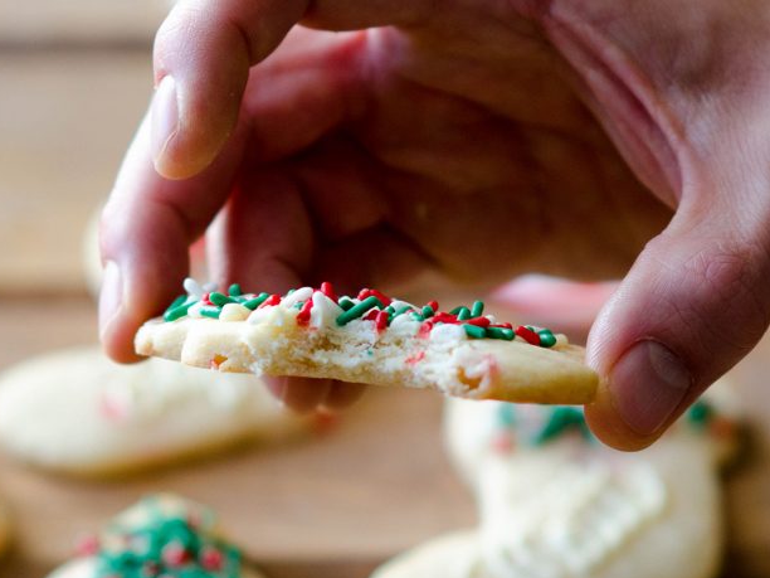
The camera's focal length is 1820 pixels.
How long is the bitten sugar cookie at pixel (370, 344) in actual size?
2.7 inches
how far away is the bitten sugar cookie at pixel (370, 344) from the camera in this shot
10.7 inches
